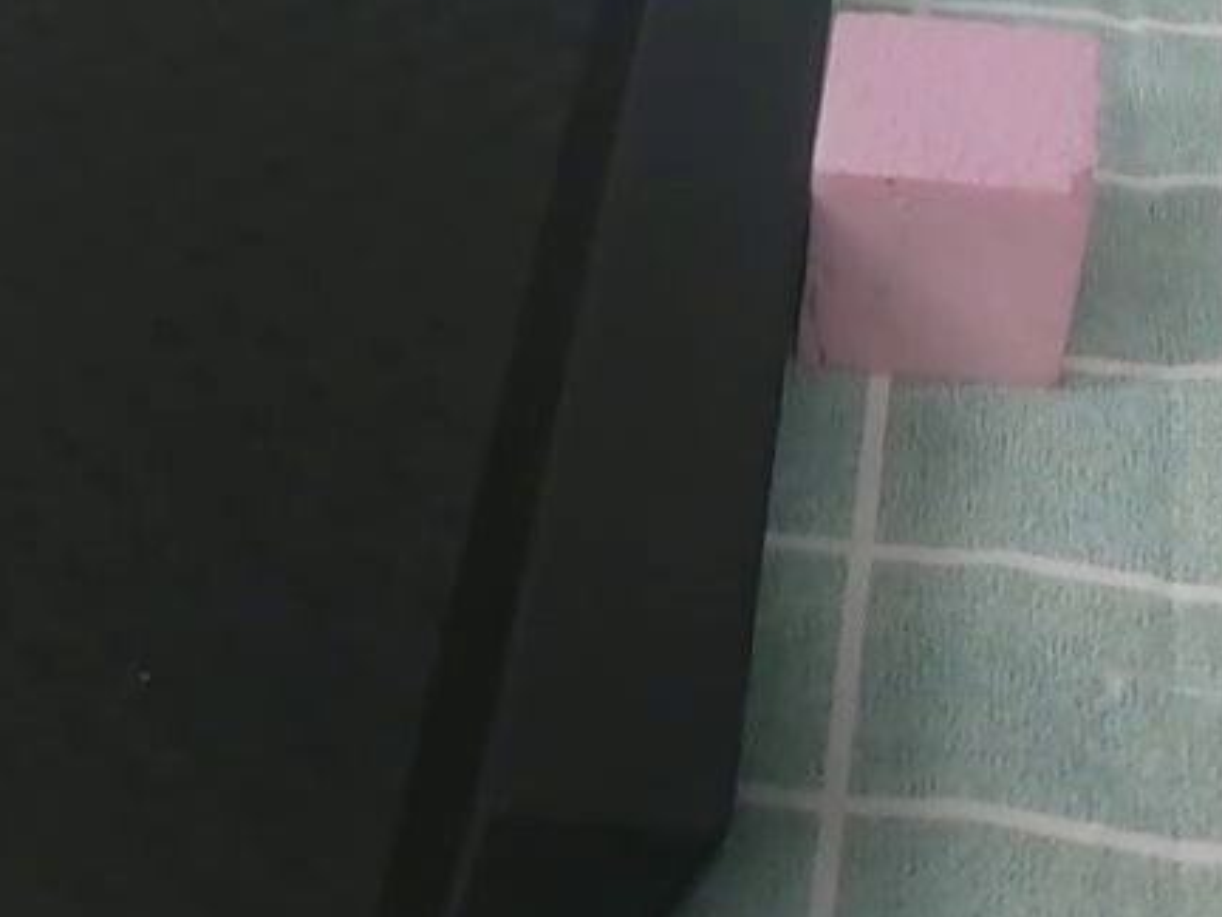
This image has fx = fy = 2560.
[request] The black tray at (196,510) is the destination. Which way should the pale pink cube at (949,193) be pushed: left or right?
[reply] left
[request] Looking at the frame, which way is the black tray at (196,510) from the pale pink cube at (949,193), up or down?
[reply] down
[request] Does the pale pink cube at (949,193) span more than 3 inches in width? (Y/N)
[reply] N
